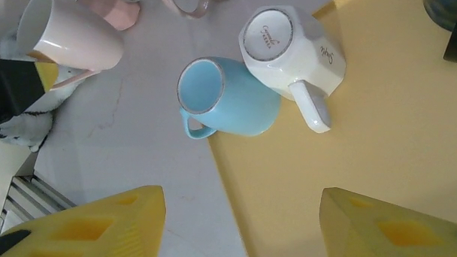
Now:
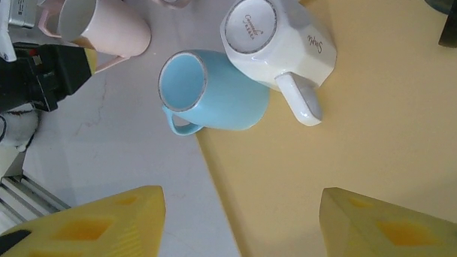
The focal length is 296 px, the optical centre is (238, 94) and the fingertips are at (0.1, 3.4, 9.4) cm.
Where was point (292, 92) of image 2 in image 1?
[304, 99]
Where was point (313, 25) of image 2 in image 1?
[325, 37]
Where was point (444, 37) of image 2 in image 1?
[448, 52]
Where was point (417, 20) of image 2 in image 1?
[423, 36]
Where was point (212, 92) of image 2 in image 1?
[228, 96]
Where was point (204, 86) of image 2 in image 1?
[221, 90]
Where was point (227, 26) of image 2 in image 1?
[245, 36]
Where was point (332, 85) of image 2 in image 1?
[341, 94]
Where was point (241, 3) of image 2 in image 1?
[260, 14]
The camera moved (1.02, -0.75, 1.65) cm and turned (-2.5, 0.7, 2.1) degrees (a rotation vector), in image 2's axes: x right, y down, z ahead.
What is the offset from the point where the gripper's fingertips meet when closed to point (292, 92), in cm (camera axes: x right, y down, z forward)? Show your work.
Match in image 1: (304, 99)
Lens distortion: small
Corrected for the turn = (304, 99) rotated by (2.5, -0.7, -2.1) degrees = (300, 84)
Parallax in x = 300 − 292 = 8 px, too small to triangulate
Depth ≈ 25.0 cm
Right of the camera = (x − centre x) × depth ÷ focal length = (292 − 238) × 25.0 ÷ 296 = 4.6 cm
Down from the camera = (y − centre y) × depth ÷ focal length = (92 − 94) × 25.0 ÷ 296 = -0.2 cm
From the fingertips = (right, down, depth) − fingertips = (4.6, -0.2, 25.0) − (0.1, 3.4, 9.4) = (4.5, -3.6, 15.6) cm
Is that point where the fingertips would close? no
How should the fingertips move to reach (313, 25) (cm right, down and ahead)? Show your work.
Match in image 1: (325, 37)
Lens distortion: small
Corrected for the turn = (325, 37) rotated by (2.5, -0.7, -2.1) degrees = (320, 21)
Parallax in x = 320 − 313 = 7 px, too small to triangulate
Depth ≈ 24.2 cm
Right of the camera = (x − centre x) × depth ÷ focal length = (313 − 238) × 24.2 ÷ 296 = 6.1 cm
Down from the camera = (y − centre y) × depth ÷ focal length = (25 − 94) × 24.2 ÷ 296 = -5.6 cm
From the fingertips = (right, down, depth) − fingertips = (6.1, -5.6, 24.2) − (0.1, 3.4, 9.4) = (6.0, -9.0, 14.8) cm
Is that point where the fingertips would close? no
